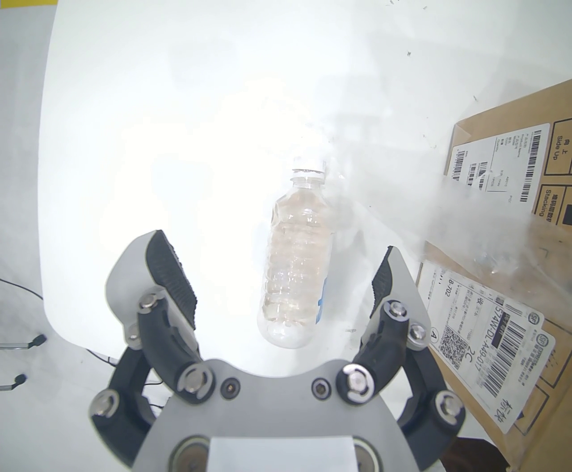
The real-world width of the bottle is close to 5.7 cm.
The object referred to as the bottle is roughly 17.6 cm long.
